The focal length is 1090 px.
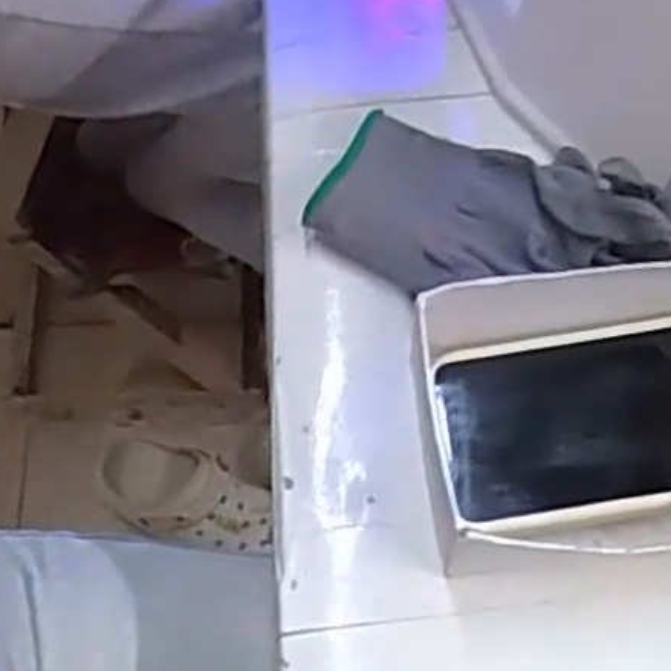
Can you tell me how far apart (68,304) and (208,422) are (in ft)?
0.738

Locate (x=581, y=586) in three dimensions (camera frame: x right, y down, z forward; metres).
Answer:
(0.096, 0.098, 0.418)

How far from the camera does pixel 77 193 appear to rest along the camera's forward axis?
3.360 feet

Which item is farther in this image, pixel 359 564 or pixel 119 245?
pixel 119 245

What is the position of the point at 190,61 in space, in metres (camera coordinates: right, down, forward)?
(-0.093, -0.176, 0.718)

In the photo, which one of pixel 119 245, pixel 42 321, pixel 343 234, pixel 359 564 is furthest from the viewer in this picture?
pixel 42 321

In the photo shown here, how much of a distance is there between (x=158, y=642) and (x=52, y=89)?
1.370 ft

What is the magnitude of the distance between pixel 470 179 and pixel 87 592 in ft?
0.833

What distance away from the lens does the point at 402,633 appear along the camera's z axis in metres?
0.412

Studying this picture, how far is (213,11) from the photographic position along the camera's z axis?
2.225 ft

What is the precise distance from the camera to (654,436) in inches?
16.65

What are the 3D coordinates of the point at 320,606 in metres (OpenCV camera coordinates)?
(-0.006, 0.105, 0.417)

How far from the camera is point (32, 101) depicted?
2.494 ft

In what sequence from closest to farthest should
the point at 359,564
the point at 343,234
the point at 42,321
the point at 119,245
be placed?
the point at 359,564 < the point at 343,234 < the point at 119,245 < the point at 42,321

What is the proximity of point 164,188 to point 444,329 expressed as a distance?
617 mm

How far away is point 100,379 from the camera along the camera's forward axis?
4.317ft

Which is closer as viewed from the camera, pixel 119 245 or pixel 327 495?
pixel 327 495

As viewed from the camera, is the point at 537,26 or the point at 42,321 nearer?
the point at 537,26

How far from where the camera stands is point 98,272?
105.2cm

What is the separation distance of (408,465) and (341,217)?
116 mm

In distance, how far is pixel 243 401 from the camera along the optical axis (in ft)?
4.300

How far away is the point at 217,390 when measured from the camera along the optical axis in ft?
4.292

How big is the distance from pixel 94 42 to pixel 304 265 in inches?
11.31
